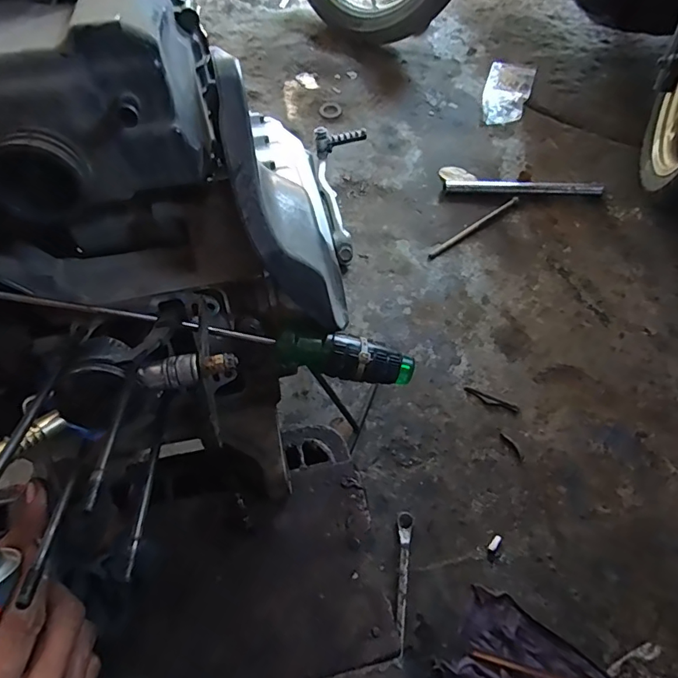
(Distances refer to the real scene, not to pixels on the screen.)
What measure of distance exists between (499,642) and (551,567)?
4.81 inches

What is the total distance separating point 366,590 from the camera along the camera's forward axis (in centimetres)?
37.1

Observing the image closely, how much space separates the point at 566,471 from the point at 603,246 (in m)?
0.48

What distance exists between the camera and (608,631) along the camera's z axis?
1.932 ft

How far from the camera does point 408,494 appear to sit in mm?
697

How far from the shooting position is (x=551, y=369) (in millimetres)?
803

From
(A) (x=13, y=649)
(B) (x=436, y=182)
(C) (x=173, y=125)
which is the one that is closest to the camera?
(A) (x=13, y=649)

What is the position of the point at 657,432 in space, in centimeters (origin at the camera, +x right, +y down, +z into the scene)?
(51.1, 15.0, 74.2)

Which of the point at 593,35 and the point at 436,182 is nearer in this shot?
the point at 436,182

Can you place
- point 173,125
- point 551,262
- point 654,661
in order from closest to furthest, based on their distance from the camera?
point 173,125 < point 654,661 < point 551,262

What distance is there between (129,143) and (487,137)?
97.8cm

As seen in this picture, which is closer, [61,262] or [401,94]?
[61,262]

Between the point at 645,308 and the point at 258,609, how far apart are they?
0.84 m

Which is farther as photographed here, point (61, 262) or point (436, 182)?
point (436, 182)

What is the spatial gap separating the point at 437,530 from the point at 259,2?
4.918 ft

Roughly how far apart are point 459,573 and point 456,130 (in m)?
0.94

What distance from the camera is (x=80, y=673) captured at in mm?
272

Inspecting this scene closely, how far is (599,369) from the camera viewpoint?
31.74 inches

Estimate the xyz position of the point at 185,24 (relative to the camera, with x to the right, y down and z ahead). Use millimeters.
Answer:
(-108, -222, 328)

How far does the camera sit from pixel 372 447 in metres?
0.74

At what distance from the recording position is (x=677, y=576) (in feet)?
2.04

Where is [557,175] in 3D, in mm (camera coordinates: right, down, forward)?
(484, -362, 1026)

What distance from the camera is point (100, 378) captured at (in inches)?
11.09
